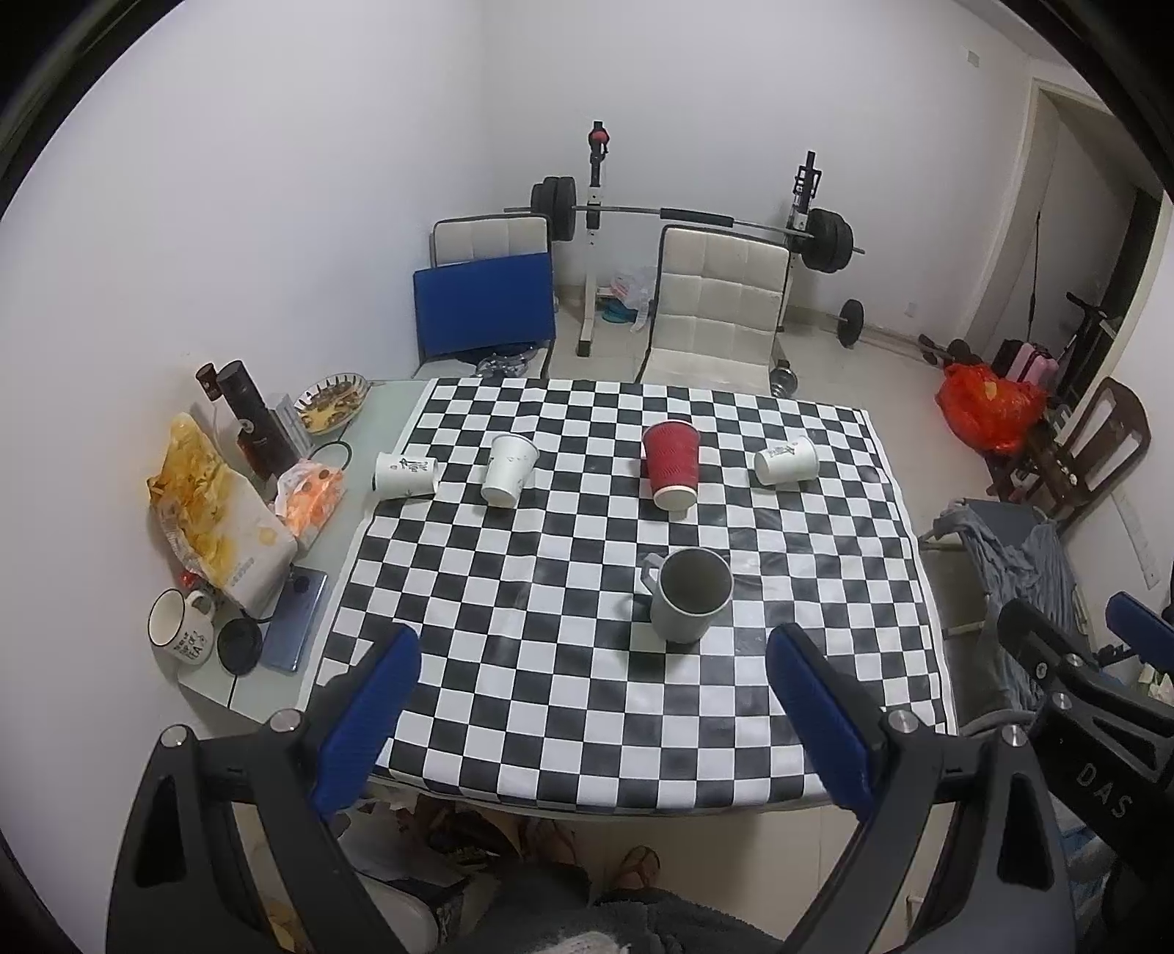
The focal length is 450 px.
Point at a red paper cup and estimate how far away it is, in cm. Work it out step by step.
Position in the image: (670, 464)
Opposite edges: (669, 512), (671, 419)
Size in the image = √((671 − 669)² + (512 − 419)²) = 93 px
Real size ≈ 12.5 cm
Distance = focal length × real size ÷ size in the image = 450 × 12.5 ÷ 93 = 60.5 cm
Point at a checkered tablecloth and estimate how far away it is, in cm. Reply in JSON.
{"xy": [557, 704], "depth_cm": 45.0}
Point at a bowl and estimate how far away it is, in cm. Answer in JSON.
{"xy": [330, 400], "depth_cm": 74.6}
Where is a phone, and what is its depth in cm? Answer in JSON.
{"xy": [293, 621], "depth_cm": 48.9}
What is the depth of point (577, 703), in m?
0.451
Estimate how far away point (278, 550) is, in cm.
49.1
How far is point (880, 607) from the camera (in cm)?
51.1
